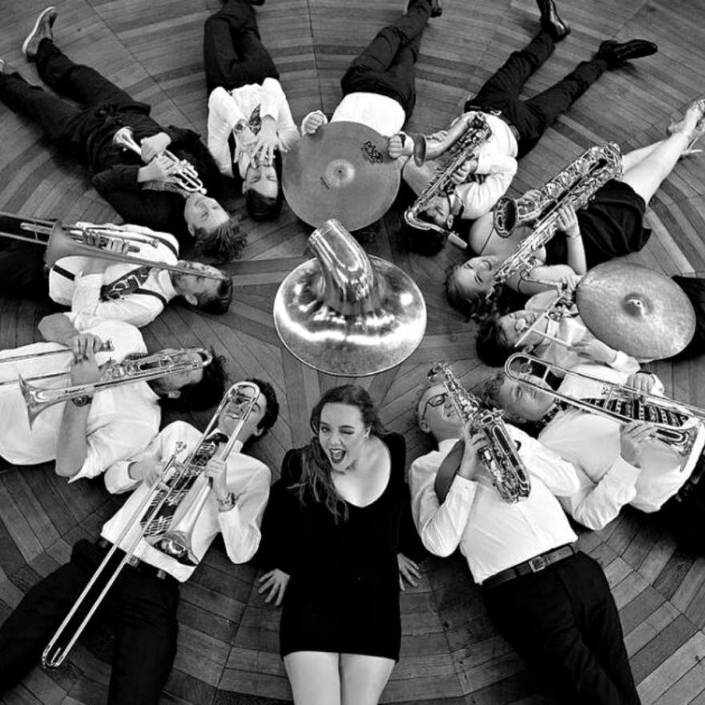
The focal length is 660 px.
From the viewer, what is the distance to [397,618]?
8.41 feet

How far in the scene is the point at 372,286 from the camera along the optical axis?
211cm

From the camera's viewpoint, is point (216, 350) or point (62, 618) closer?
point (62, 618)

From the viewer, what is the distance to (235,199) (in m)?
3.94

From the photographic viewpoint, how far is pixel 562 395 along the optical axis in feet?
9.02

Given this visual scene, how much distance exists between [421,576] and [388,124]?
245cm

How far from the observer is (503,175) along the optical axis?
371 cm

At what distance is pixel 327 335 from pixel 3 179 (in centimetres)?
272

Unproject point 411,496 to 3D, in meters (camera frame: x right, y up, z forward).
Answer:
(0.26, -0.63, 2.92)

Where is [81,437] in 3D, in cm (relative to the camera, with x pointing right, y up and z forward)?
(-113, -36, 277)

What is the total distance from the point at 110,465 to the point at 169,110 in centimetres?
240

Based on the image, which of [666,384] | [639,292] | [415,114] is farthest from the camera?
[415,114]

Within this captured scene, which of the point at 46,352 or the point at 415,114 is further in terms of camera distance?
the point at 415,114

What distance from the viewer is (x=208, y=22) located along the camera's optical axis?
4.20 metres

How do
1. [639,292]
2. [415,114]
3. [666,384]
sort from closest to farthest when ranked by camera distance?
[639,292], [666,384], [415,114]

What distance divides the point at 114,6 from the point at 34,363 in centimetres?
293

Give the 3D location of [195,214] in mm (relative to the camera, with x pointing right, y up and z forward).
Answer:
(-831, 729, 3498)

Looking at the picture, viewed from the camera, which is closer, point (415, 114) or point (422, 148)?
point (422, 148)

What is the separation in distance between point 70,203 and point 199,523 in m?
2.13

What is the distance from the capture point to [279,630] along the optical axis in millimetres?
2633

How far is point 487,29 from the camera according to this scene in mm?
4621

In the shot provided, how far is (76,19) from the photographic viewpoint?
446cm

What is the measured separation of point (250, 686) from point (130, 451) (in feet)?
3.63
